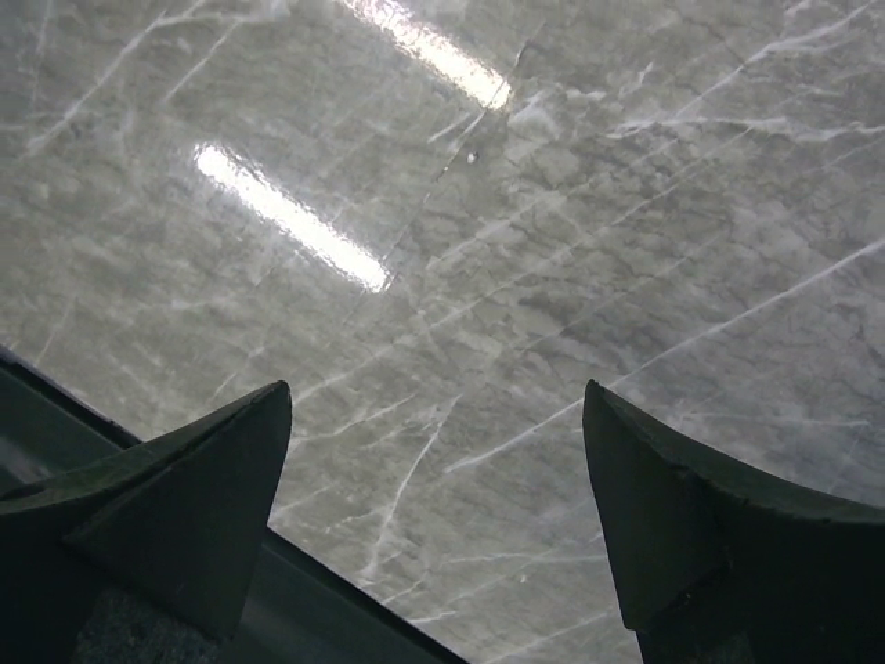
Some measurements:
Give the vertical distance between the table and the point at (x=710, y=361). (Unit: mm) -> 0
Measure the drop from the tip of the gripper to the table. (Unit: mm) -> 145
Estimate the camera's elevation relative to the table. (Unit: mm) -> 283
